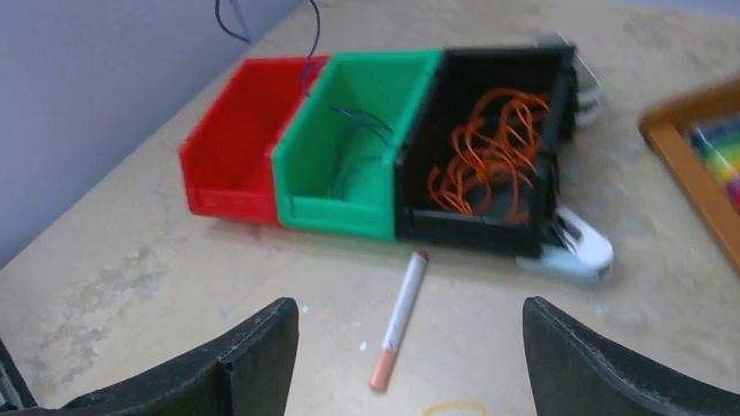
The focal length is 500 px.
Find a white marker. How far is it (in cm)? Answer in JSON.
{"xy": [420, 258], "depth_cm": 42.5}
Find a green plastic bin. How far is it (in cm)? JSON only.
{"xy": [332, 156], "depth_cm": 51.1}
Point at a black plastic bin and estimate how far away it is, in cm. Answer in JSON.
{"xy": [531, 70], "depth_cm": 43.5}
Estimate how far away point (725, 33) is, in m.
0.48
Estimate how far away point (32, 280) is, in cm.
58.2
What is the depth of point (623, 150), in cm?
43.6
